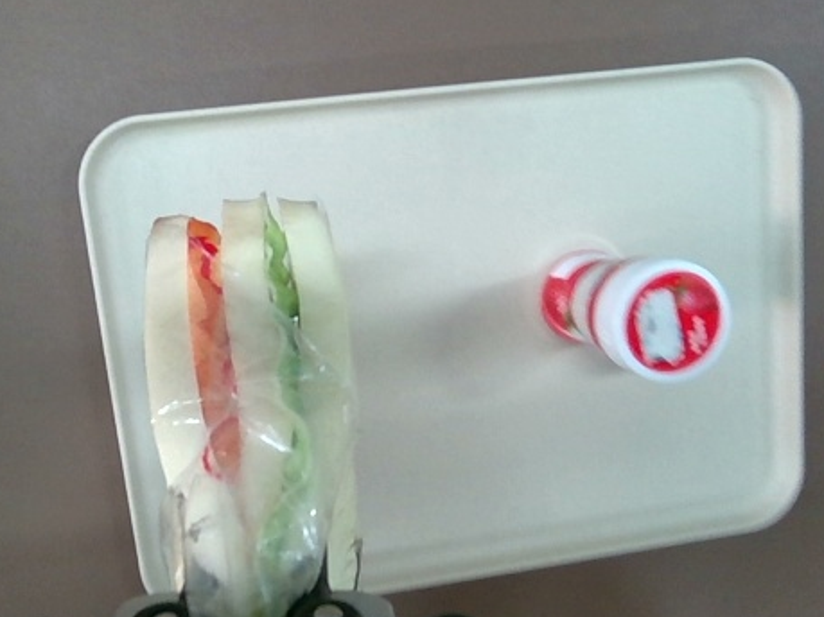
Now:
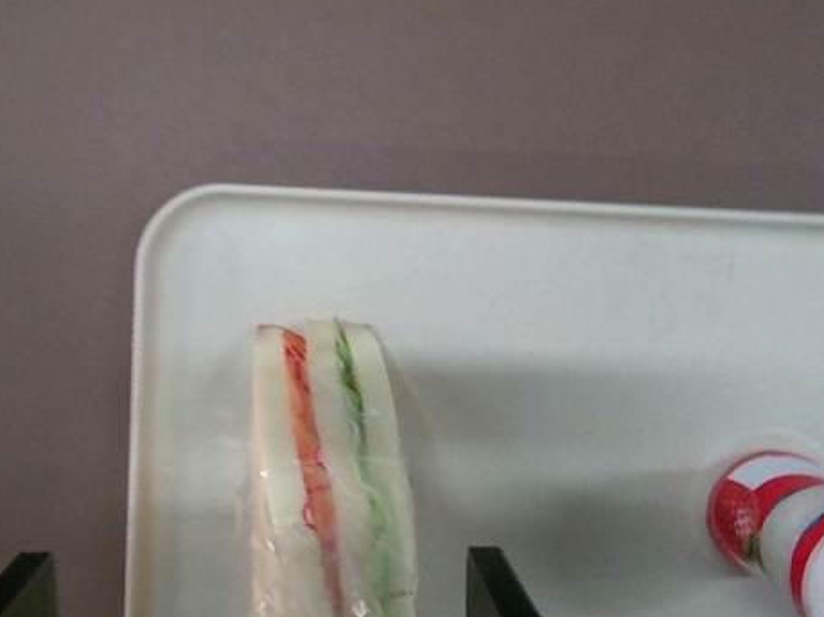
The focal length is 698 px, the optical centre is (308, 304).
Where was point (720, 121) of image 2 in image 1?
[504, 12]
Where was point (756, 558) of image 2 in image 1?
[572, 324]
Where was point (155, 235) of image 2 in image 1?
[88, 168]
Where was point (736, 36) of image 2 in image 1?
out of view
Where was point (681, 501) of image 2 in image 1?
[522, 299]
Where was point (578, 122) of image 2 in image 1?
[402, 28]
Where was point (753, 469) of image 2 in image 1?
[564, 265]
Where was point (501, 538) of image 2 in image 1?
[399, 354]
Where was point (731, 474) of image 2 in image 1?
[551, 272]
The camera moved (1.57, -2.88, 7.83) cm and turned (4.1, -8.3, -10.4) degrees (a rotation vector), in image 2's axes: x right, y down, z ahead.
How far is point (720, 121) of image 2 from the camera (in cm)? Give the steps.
In image 1: (504, 12)
Lens distortion: small
Corrected for the turn = (504, 12) rotated by (-4.1, 8.3, 10.4) degrees = (659, 104)
Disparity in x = 659 − 720 = -61 px
Pixels from centre = 659 − 308 = 351 px
Depth = (focal length × move right − pixels from centre × move ahead) / disparity = (698 × 1.57 − 351 × 7.83) / (-61) = (1095.86 − 2748.33) / (-61) = -1652.47 / (-61) = 27.1 cm
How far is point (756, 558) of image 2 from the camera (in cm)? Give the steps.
In image 1: (572, 324)
Lens distortion: small
Corrected for the turn = (572, 324) rotated by (-4.1, 8.3, 10.4) degrees = (684, 438)
Disparity in y = 438 − 558 = -120 px
Pixels from centre = 438 − 304 = 134 px
Depth = (focal length × move down − pixels from centre × move ahead) / disparity = (698 × (-2.88) − 134 × 7.83) / (-120) = (-2010.24 − 1049.22) / (-120) = -3059.46 / (-120) = 25.5 cm
